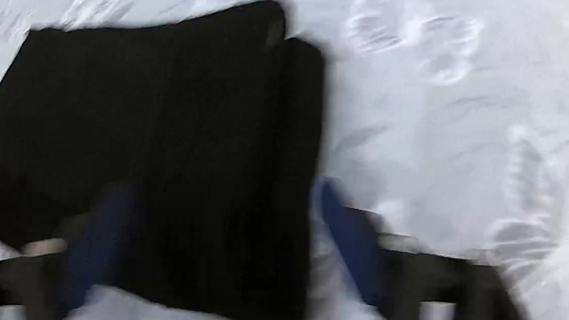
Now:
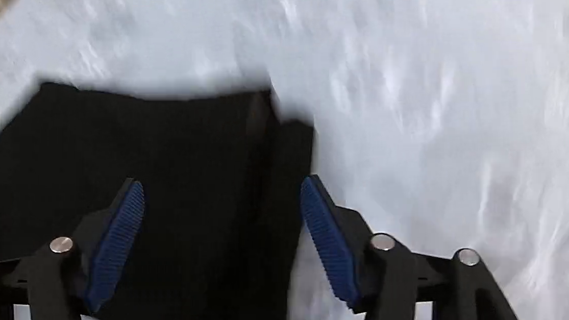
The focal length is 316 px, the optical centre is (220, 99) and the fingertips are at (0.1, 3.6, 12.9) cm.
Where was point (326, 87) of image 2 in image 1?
[340, 25]
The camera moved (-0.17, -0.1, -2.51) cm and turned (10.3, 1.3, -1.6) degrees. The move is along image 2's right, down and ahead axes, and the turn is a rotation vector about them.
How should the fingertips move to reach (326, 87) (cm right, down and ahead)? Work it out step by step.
Match in image 1: (340, 25)
Lens distortion: small
With the camera's turn undone = (340, 25) rotated by (-10.3, -1.3, 1.6) degrees = (330, 87)
Disparity in x = 330 − 326 = 4 px, too small to triangulate
Depth ≈ 26.8 cm
Right of the camera ≈ 9.4 cm
Down from the camera ≈ -1.1 cm
Offset = (right, down, depth) − fingertips = (9.4, -1.1, 26.8) − (0.1, 3.6, 12.9) = (9.3, -4.7, 13.9) cm
Between the fingers? no
